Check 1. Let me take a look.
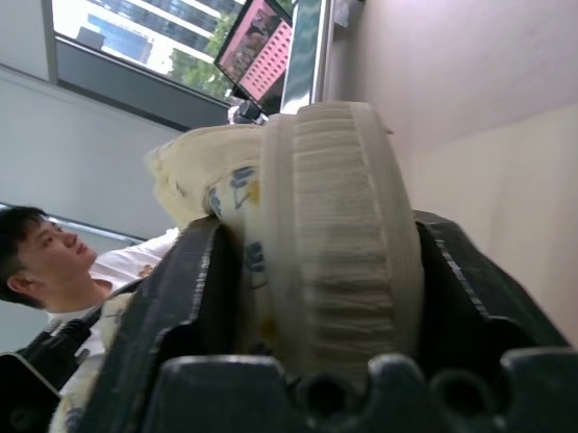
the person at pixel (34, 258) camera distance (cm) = 85.6
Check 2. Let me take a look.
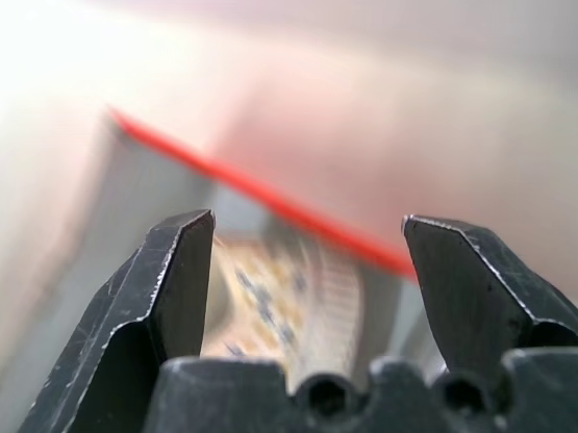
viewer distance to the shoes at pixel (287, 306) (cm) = 16.5
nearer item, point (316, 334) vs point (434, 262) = point (434, 262)
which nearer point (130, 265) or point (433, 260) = point (130, 265)
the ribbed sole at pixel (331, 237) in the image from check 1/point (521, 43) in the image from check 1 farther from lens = point (521, 43) in the image from check 1
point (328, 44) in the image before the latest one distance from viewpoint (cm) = 53.1
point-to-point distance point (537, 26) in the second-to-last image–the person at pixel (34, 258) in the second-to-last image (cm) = 94.1
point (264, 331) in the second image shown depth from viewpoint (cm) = 16.1
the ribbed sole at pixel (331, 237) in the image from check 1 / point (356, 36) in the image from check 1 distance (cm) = 51.7
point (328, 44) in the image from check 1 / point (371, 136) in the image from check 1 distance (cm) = 50.2
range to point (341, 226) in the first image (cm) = 6.8
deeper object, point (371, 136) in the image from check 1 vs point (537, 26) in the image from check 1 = point (537, 26) in the image from check 1
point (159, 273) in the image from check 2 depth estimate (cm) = 6.6
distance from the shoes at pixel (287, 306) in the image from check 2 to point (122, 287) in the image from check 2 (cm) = 10.7
